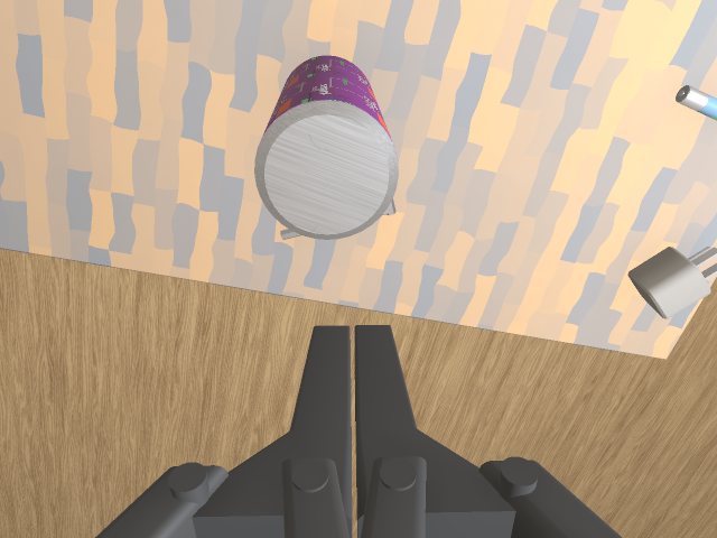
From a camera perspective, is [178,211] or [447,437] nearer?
[178,211]

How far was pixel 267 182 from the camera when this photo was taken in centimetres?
19.3

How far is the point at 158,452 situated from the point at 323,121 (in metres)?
1.705

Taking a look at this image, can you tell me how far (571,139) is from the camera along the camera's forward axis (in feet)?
1.079

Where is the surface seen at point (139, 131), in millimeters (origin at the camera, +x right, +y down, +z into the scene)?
(-128, -80, 314)

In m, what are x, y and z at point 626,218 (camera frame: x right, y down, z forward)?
(0.178, -0.034, 0.356)

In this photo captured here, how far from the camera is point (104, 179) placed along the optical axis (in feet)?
1.073

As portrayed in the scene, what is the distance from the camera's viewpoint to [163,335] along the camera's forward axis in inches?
57.18

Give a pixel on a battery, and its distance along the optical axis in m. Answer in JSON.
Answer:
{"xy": [697, 101], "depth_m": 0.311}

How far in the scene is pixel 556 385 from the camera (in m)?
1.602

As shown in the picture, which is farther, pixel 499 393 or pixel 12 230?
pixel 499 393

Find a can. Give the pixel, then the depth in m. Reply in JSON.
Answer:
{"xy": [326, 152], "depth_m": 0.189}

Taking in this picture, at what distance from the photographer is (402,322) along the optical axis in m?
1.469

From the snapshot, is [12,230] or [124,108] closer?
[124,108]

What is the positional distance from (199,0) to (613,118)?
24.6 centimetres

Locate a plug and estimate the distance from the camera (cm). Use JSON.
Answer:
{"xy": [673, 279], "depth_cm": 34.2}

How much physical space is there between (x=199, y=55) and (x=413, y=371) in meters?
1.346

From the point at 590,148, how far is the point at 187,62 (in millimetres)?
245

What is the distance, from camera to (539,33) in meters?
0.299

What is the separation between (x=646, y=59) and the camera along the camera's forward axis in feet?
1.013
